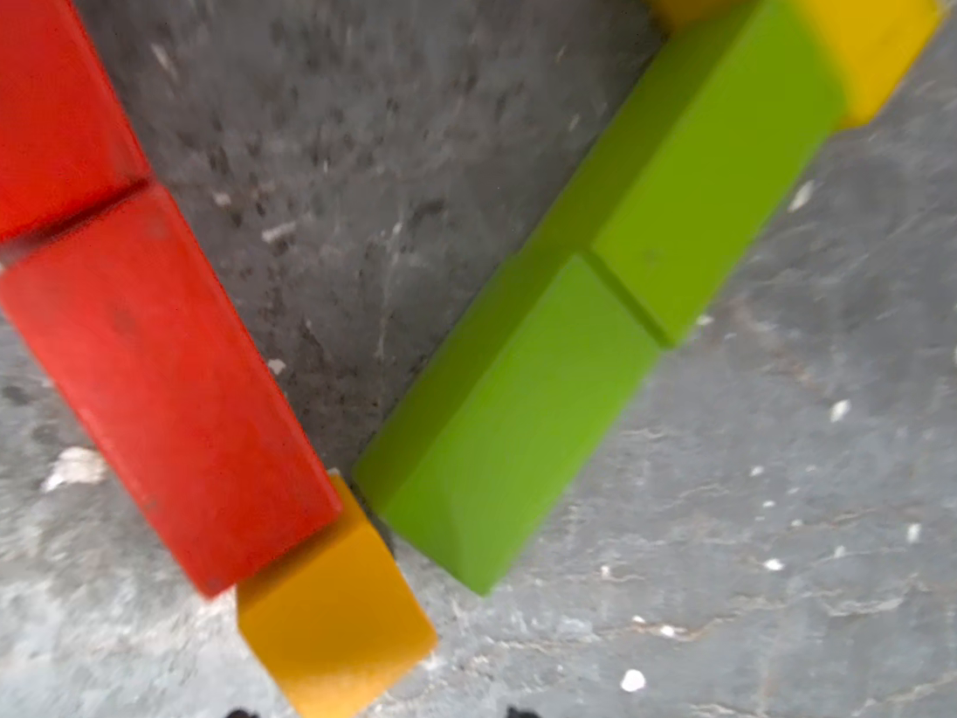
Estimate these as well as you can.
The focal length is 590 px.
The orange-yellow cube at (x=336, y=613): how wide? In centimetres, please. Answer: About 2.9 cm.
distance from camera to the orange-yellow cube at (x=336, y=613)? In centimetres, please. Answer: About 10.7 cm.
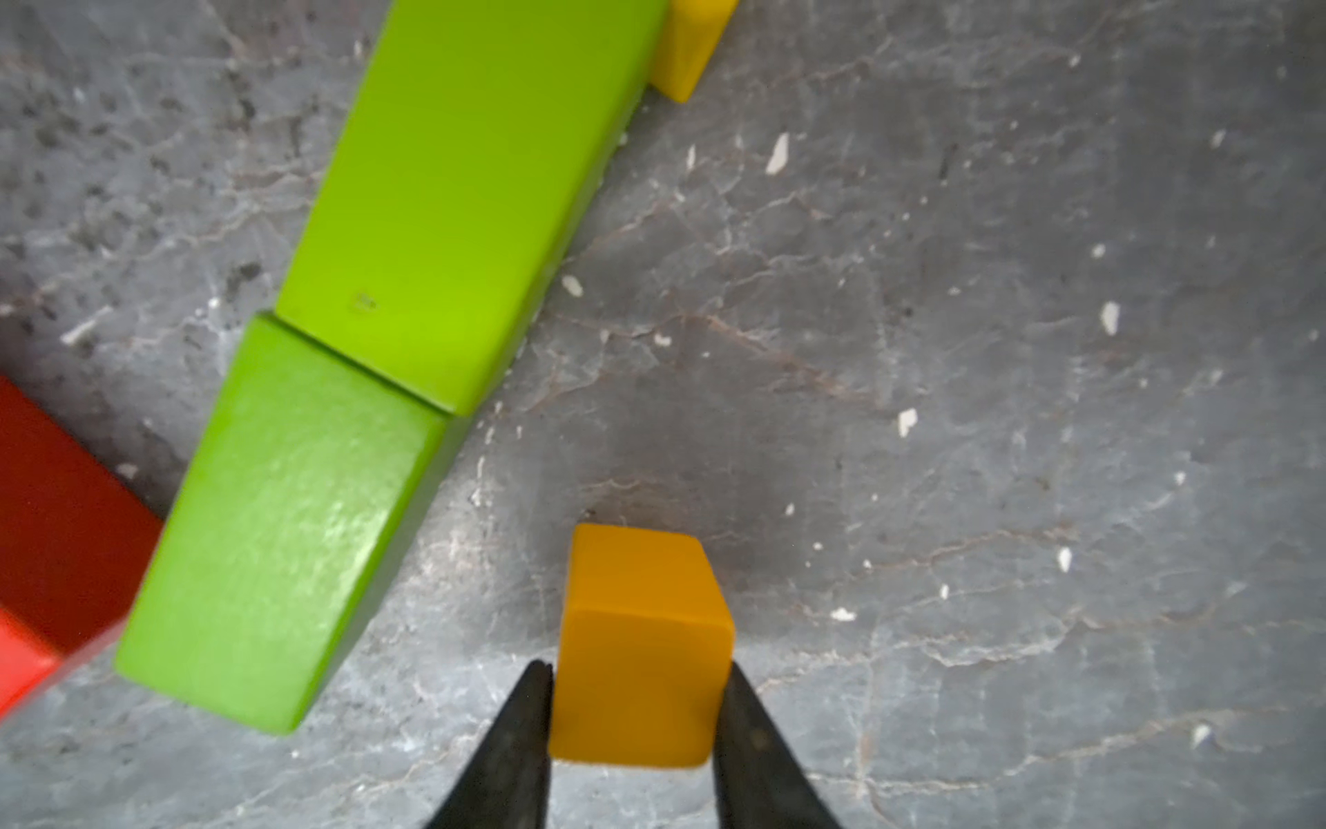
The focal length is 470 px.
distance from camera to the orange-yellow cube at (x=643, y=595)? In centimetres, please. Answer: About 8.2 cm.
